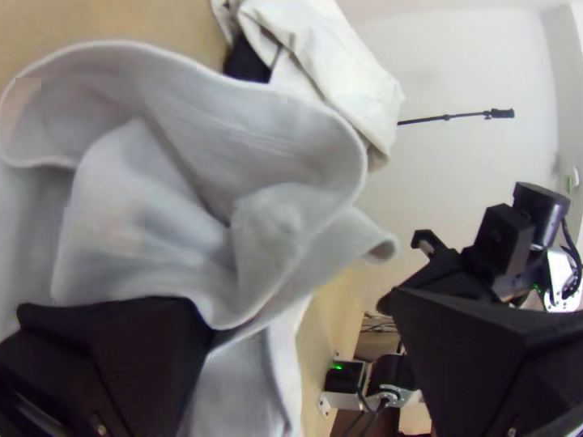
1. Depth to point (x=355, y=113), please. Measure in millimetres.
About 288 mm.
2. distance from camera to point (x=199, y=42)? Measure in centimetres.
About 21.5 cm.
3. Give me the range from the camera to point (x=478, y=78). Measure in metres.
About 1.103 m.
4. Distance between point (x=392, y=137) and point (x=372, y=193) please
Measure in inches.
About 49.0 in.
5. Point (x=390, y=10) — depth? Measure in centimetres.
About 109.3 cm.
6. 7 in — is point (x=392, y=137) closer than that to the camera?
No.
